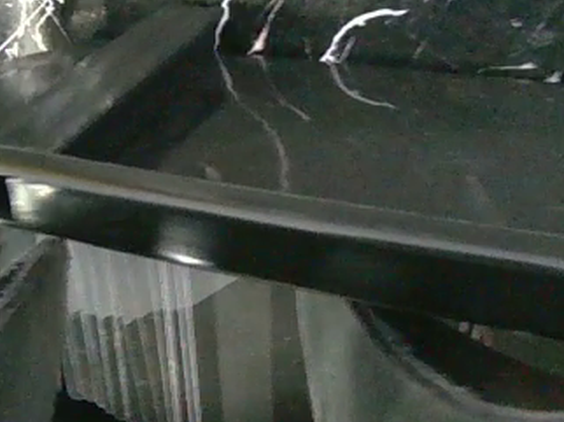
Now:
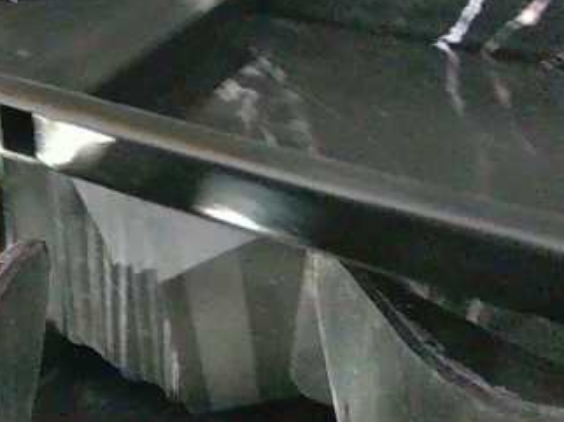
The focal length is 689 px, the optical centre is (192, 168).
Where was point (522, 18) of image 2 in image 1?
[255, 46]
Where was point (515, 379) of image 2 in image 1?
on the gripper
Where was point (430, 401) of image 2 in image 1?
on the gripper
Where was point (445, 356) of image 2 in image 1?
on the gripper
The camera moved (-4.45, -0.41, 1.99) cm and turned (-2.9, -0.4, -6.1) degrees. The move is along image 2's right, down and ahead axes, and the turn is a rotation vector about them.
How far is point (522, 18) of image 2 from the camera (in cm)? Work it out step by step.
Match in image 1: (255, 46)
Lens distortion: small
With the camera's turn undone = (255, 46) rotated by (2.9, 0.4, 6.1) degrees = (275, 17)
Disparity in x = 275 − 522 = -247 px
Pixels from centre = 275 − 192 = 83 px
Depth = (focal length × move right − pixels from centre × move ahead) ÷ disparity = (689 × (-4.45) − 83 × 1.99) ÷ (-247) = (-3066.05 − 165.17) ÷ (-247) = -3231.22 ÷ (-247) = 13.1 cm
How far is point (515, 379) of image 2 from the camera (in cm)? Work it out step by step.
Match in image 1: it moves with the camera, so can't triangulate
Depth ≈ 7.3 cm
